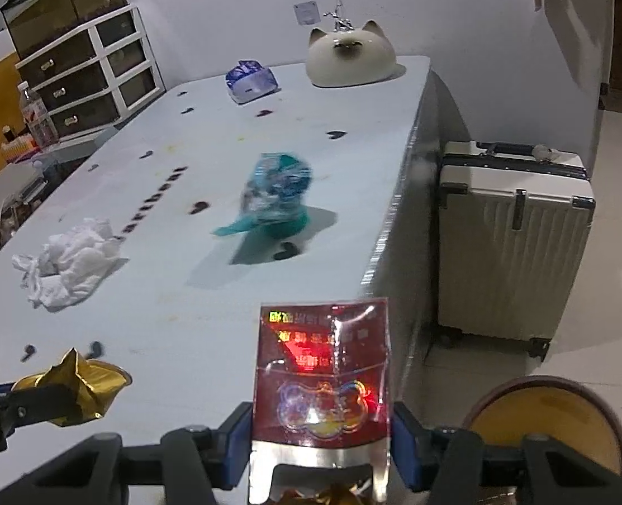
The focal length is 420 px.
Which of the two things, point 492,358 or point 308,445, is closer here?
point 308,445

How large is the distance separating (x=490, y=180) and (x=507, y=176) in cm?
4.0

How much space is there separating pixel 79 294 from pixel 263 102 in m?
0.519

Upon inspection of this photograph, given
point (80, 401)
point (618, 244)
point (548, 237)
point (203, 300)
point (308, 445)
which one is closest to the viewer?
point (308, 445)

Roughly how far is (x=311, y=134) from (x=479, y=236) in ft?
1.514

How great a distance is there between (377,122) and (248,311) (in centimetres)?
38.6

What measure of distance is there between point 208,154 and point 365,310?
22.59 inches

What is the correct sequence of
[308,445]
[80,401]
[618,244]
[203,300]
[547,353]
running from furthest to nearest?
1. [618,244]
2. [547,353]
3. [203,300]
4. [80,401]
5. [308,445]

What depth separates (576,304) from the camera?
113.7 centimetres

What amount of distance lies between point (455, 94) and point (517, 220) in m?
0.332

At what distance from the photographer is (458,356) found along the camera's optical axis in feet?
3.660

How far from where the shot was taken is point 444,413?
1.000m

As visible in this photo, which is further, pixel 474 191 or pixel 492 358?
pixel 492 358

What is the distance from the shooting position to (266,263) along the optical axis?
418mm

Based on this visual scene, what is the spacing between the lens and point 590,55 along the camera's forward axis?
688 millimetres

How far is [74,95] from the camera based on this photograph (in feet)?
3.046

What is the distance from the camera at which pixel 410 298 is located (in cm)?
61.7

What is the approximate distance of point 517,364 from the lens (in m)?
1.045

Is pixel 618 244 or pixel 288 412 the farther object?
pixel 618 244

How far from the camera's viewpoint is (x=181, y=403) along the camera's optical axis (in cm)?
31.2

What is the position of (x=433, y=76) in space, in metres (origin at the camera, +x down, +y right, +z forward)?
(-0.393, 0.262, 0.829)

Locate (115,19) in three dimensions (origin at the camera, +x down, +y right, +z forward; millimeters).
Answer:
(-634, -513, 889)

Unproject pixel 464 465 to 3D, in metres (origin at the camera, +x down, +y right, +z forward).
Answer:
(0.042, 0.031, 0.071)
